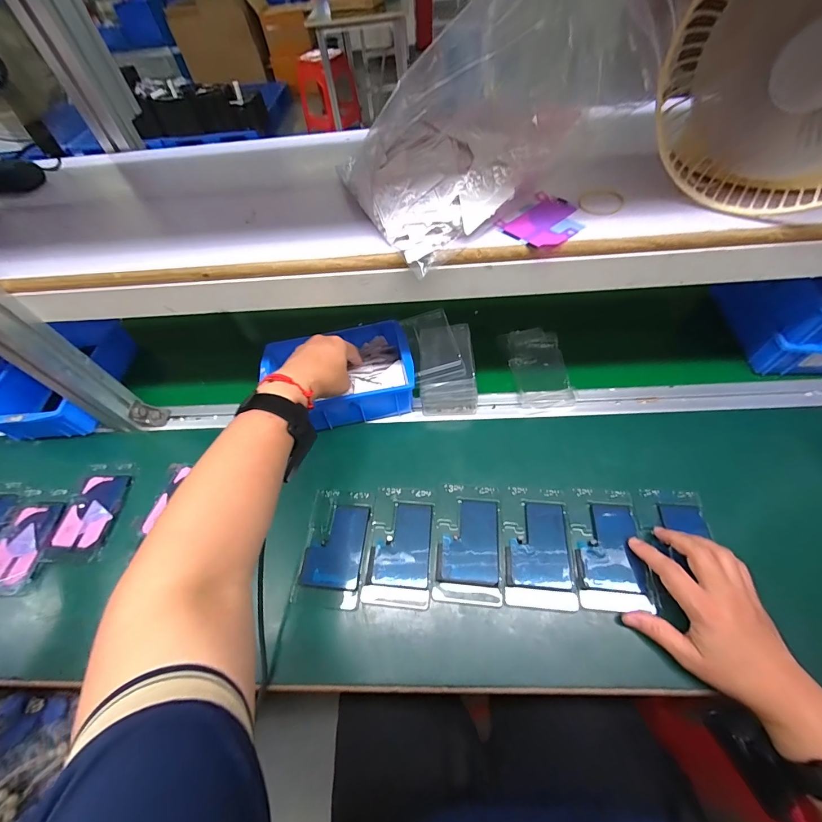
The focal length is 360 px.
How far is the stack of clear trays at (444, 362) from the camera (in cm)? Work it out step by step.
Edges: (432, 310), (457, 414)
Real size ≈ 15.4 cm
Apparent size = √((457 - 432)² + (414 - 310)²) = 107 px
Distance from the camera = focal length × real size / apparent size = 360 × 15.4 / 107 = 51.8 cm
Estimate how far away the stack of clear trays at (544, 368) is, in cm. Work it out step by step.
Edges: (527, 329), (549, 407)
Real size ≈ 11.8 cm
Apparent size = √((549 - 527)² + (407 - 329)²) = 81 px
Distance from the camera = focal length × real size / apparent size = 360 × 11.8 / 81 = 52.4 cm
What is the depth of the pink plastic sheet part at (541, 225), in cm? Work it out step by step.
Edges: (499, 226), (583, 226)
Real size ≈ 8.2 cm
Apparent size = 583 - 499 = 84 px
Distance from the camera = focal length × real size / apparent size = 360 × 8.2 / 84 = 35.1 cm
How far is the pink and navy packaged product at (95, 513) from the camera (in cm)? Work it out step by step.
Edges: (49, 548), (130, 477)
Real size ≈ 13.6 cm
Apparent size = √((130 - 49)² + (548 - 477)²) = 108 px
Distance from the camera = focal length × real size / apparent size = 360 × 13.6 / 108 = 45.3 cm
